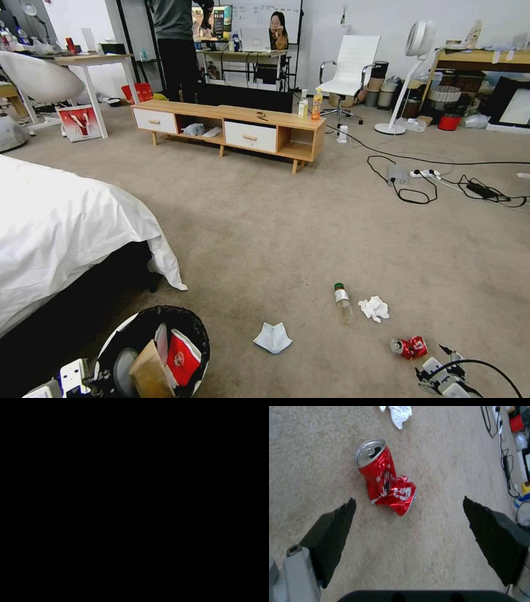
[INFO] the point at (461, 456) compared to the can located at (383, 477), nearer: the can located at (383, 477)
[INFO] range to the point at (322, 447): 0.20 m
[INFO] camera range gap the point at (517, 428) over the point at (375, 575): 1.94 m
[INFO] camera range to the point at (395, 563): 0.26 m
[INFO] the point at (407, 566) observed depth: 0.28 m
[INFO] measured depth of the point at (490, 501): 0.78 m
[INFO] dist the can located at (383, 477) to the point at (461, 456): 0.48 m
